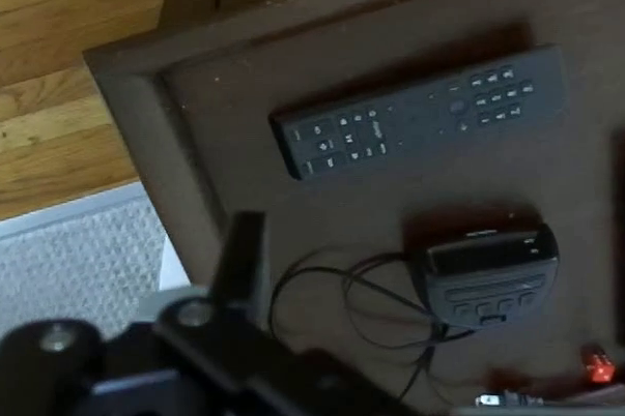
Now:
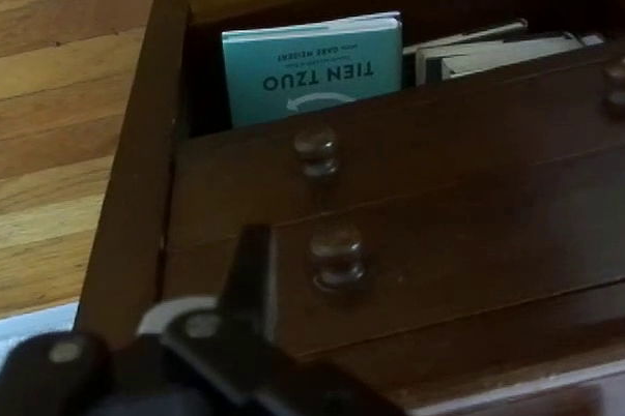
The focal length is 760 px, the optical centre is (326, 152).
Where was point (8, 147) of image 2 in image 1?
[76, 37]
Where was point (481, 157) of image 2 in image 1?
out of view
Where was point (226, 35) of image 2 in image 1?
out of view
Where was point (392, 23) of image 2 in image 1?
out of view
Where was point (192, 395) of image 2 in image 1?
on the gripper
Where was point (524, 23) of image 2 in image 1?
out of view
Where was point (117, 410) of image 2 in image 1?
on the gripper
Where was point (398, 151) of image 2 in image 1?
out of view
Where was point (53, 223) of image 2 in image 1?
hidden
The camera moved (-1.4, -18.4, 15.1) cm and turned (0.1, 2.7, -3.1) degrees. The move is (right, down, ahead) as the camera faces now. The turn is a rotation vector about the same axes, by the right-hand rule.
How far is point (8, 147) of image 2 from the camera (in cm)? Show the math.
Match in image 1: (76, 37)
Lens distortion: small
With the camera's turn undone = (76, 37) rotated by (-0.1, -2.7, 3.1) degrees = (42, 22)
Disparity in y = 22 - 147 = -125 px
Pixels from centre = 22 - 152 = -130 px
Depth = (focal length * move down - pixels from centre * move ahead) / disparity = (760 * (-18.4) - (-130) * 15.1) / (-125) = (-13984 - (-1963)) / (-125) = -12021 / (-125) = 96.2 cm
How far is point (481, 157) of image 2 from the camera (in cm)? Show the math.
Match in image 1: out of view, so can't triangulate
Depth ~ 43.3 cm
